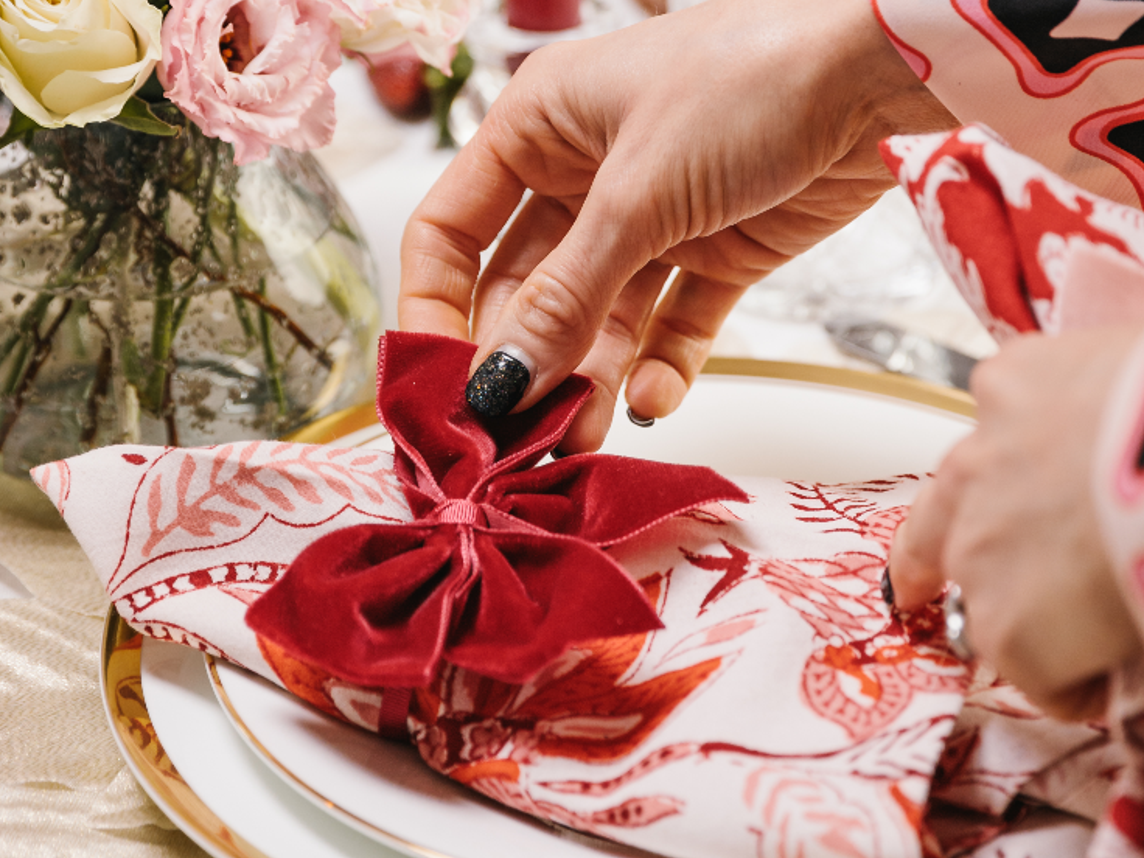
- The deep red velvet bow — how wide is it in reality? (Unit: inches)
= 4.7
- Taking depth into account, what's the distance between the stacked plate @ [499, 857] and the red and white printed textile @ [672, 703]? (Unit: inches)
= 2.3
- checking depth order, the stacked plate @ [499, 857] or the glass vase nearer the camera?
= stacked plate
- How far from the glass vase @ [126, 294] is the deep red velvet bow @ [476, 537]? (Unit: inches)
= 6.5
